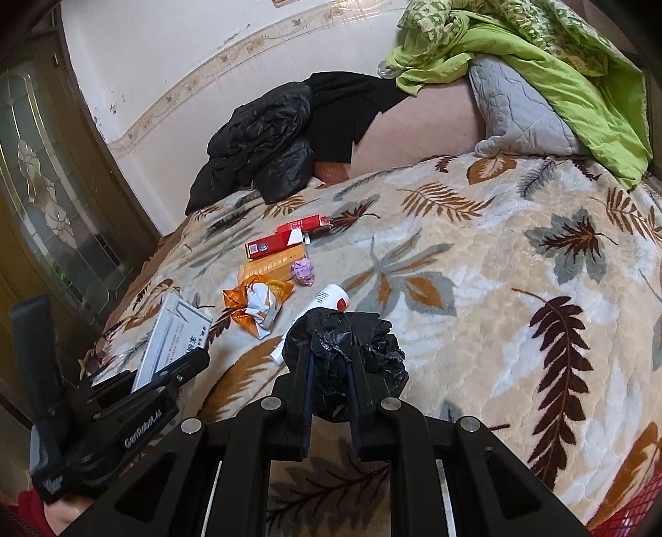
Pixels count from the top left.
(1) Locate the cream blanket with one point.
Solution: (479, 264)
(2) So how far is point (348, 335) from the small purple paper ball at (303, 271)?
Solution: It's about 19.8 centimetres.
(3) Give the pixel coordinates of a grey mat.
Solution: This image doesn't seem to have a grey mat in it.
(4) Kindly provide the distance between point (248, 238) and point (350, 176).
Solution: Around 31.0 centimetres.
(5) If you measured from the camera, would point (151, 234) or the crumpled black plastic bag at (343, 349) be closer?
Solution: Should be the crumpled black plastic bag at (343, 349).
